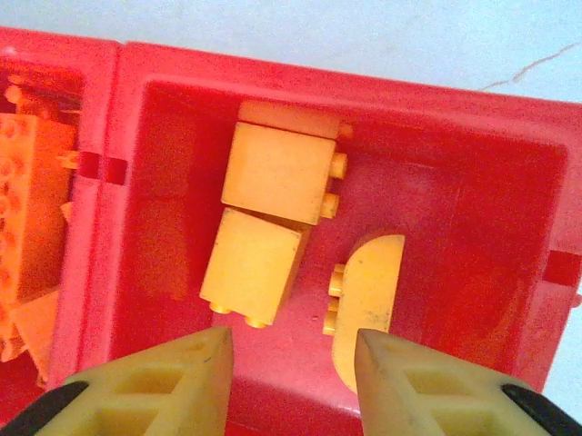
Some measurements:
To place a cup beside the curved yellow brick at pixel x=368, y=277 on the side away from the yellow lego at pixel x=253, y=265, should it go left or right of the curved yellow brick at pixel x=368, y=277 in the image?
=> Right.
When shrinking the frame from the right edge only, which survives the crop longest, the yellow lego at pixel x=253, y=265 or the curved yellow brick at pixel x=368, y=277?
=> The yellow lego.
